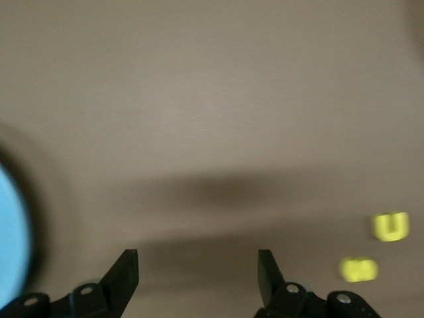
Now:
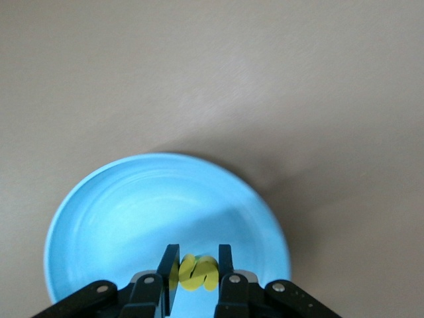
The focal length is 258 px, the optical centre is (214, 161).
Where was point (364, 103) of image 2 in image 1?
[155, 144]
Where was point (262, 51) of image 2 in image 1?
[80, 67]
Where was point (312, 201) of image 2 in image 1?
[86, 217]
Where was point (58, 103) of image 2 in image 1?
out of view
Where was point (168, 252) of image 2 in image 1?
on the gripper
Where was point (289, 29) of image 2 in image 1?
[110, 57]
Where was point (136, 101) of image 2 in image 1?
out of view
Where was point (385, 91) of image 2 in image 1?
[176, 139]
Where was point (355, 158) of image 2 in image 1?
[135, 190]
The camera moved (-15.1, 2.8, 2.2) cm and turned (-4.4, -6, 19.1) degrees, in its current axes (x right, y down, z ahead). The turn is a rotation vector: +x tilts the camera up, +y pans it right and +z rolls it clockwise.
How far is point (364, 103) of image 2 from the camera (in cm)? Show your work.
Match in image 1: (155, 144)
Lens distortion: small
With the camera's turn undone = (155, 144) rotated by (4.4, 6, -19.1) degrees = (177, 140)
Disparity in x = 177 - 364 = -187 px
Pixels from centre = 177 - 214 = -37 px
Depth = (focal length * move right - pixels from centre * move ahead) / disparity = (258 * (-15.1) - (-37) * 2.2) / (-187) = (-3895.8 - (-81.4)) / (-187) = -3814.4 / (-187) = 20.4 cm
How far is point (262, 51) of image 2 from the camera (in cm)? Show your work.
Match in image 1: (80, 67)
Lens distortion: small
With the camera's turn undone = (80, 67) rotated by (4.4, 6, -19.1) degrees = (84, 94)
Disparity in x = 84 - 262 = -178 px
Pixels from centre = 84 - 214 = -130 px
Depth = (focal length * move right - pixels from centre * move ahead) / disparity = (258 * (-15.1) - (-130) * 2.2) / (-178) = (-3895.8 - (-286)) / (-178) = -3609.8 / (-178) = 20.3 cm
